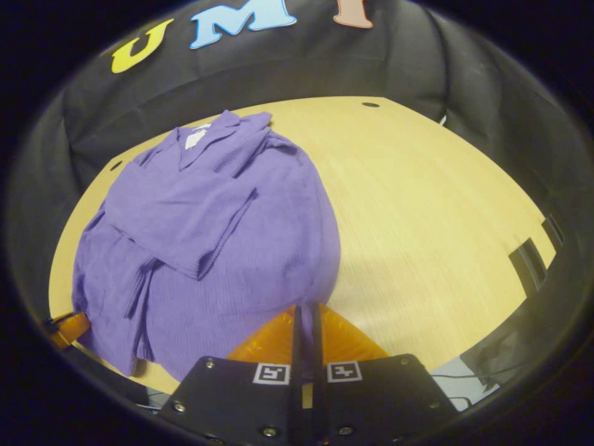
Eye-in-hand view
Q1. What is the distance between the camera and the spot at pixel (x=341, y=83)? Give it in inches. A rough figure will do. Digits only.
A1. 20

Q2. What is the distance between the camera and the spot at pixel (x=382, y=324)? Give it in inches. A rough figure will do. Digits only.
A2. 5

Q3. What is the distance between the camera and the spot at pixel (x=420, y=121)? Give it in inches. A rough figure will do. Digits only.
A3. 16

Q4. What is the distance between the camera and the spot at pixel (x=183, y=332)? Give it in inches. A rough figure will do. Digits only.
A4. 5

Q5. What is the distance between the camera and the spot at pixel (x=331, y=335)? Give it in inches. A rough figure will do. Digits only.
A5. 4

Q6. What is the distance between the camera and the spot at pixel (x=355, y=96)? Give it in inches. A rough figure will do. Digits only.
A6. 22

